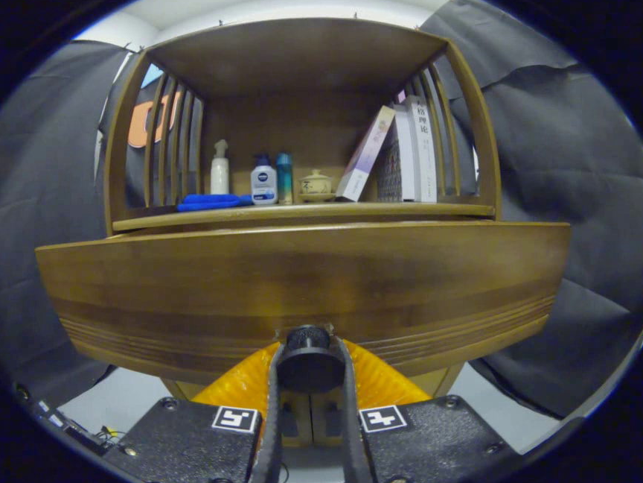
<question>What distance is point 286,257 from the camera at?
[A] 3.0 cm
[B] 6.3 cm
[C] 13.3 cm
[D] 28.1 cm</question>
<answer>[C] 13.3 cm</answer>
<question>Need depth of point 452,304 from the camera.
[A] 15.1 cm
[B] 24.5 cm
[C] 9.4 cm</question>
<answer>[A] 15.1 cm</answer>
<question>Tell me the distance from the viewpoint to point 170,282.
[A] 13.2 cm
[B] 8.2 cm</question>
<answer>[A] 13.2 cm</answer>
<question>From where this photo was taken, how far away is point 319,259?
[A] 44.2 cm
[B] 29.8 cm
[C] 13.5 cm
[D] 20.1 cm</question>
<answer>[C] 13.5 cm</answer>
